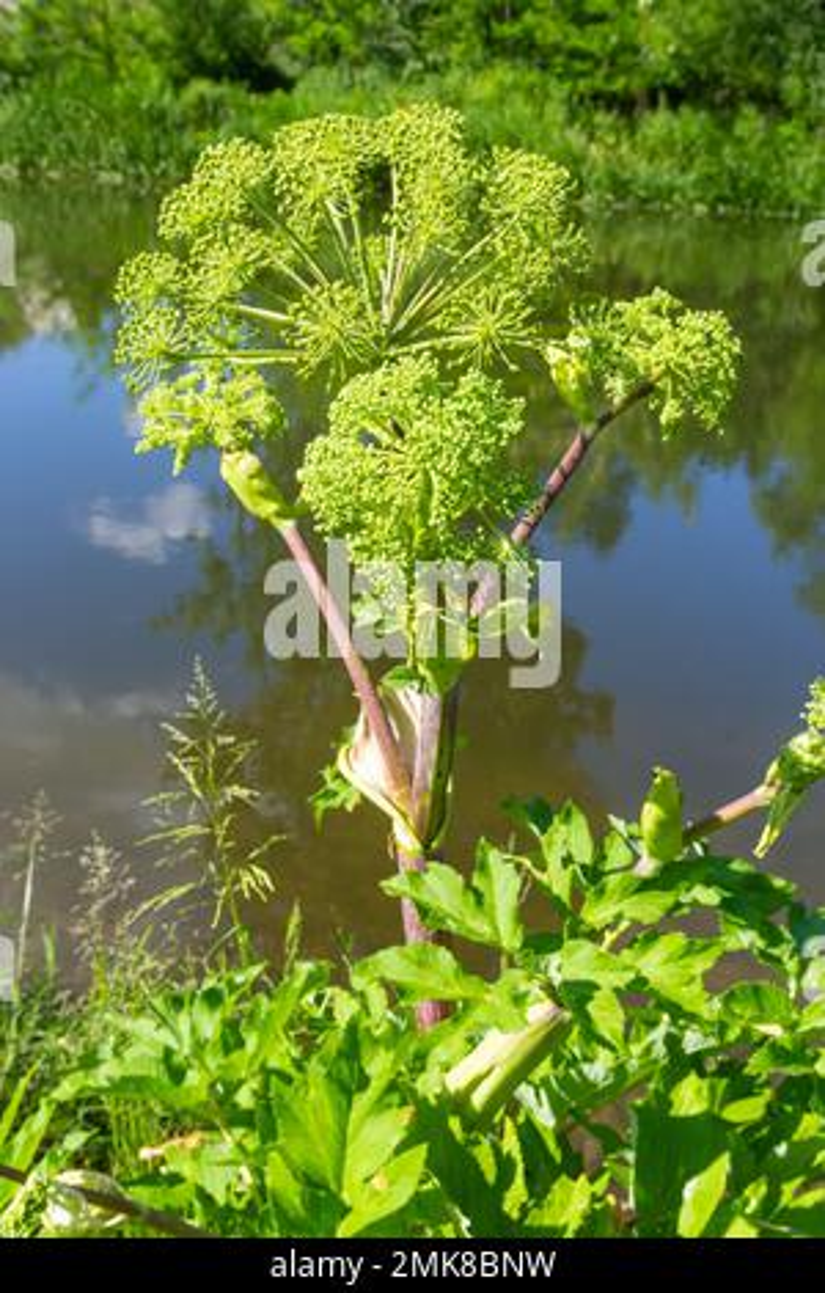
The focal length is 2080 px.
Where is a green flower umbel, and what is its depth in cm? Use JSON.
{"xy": [416, 466], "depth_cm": 131.4}
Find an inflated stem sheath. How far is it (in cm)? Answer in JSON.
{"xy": [504, 1063], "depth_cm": 142.6}
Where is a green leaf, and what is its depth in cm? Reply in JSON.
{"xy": [468, 900], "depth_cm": 142.7}
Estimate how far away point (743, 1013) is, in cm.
144.9
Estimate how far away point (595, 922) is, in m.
1.398
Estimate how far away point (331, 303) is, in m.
1.443
